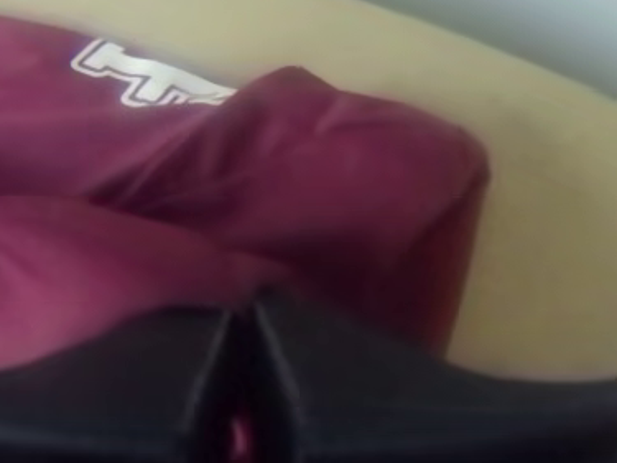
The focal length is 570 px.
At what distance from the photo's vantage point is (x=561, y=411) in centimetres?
4.2

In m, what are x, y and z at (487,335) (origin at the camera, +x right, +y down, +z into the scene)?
(0.068, 0.040, 0.205)

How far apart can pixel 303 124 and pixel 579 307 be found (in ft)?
0.440

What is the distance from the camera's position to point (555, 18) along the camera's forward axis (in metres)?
0.359

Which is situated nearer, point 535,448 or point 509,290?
point 535,448

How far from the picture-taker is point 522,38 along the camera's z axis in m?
0.388

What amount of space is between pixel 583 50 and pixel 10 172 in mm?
381

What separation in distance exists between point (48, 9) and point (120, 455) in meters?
0.285

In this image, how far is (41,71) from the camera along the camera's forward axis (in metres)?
0.225

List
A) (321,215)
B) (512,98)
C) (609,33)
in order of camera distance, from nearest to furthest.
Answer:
1. (321,215)
2. (512,98)
3. (609,33)

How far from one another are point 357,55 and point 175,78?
0.282 feet

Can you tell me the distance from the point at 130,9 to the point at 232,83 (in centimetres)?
7.4

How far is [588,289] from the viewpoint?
214mm

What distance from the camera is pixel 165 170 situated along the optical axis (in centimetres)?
18.3

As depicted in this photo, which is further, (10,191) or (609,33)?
(609,33)

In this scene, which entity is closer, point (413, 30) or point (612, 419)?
point (612, 419)

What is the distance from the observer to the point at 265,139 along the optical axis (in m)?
0.186

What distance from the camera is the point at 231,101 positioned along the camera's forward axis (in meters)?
0.189

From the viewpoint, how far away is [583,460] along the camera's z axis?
1.72 inches

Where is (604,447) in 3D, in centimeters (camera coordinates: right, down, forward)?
(2.7, 2.0, 4.3)

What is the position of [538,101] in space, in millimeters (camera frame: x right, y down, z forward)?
(112, -59, 251)

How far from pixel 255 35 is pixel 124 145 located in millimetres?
97

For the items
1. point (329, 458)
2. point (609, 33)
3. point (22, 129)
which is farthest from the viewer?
point (609, 33)
